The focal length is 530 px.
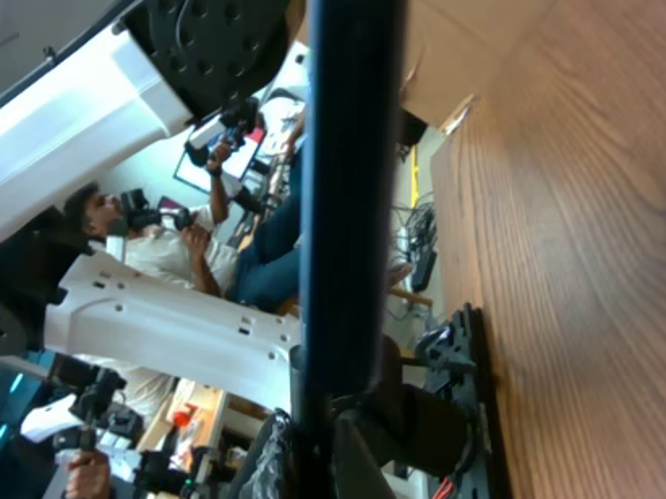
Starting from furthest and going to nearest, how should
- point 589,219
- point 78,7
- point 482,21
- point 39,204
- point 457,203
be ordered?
point 78,7 → point 482,21 → point 457,203 → point 589,219 → point 39,204

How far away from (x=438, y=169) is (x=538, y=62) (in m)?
0.21

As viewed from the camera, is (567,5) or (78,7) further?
(78,7)

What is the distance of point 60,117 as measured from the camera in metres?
0.26

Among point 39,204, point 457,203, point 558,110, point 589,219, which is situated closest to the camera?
point 39,204

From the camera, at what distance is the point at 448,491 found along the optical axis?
0.41 m

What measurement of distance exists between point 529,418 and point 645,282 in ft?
0.45

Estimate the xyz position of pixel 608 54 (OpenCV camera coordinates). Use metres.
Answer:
(0.293, -0.208, 0.559)

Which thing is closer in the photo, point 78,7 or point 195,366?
point 195,366

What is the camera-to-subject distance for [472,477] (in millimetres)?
405

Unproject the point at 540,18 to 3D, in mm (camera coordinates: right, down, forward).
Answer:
(296, -329, 749)

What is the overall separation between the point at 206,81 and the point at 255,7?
0.134ft

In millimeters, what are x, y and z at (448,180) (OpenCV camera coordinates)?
(169, -101, 774)

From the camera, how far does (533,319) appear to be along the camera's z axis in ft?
1.53

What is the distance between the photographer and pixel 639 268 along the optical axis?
15.43 inches

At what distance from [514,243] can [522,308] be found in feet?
0.28

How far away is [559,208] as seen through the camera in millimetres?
509

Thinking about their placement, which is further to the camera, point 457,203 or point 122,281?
point 457,203

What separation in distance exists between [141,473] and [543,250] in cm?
135.6

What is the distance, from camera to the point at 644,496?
309mm

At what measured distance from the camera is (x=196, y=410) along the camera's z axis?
1.74 meters

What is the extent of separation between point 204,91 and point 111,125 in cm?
5.5

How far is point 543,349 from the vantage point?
0.44m
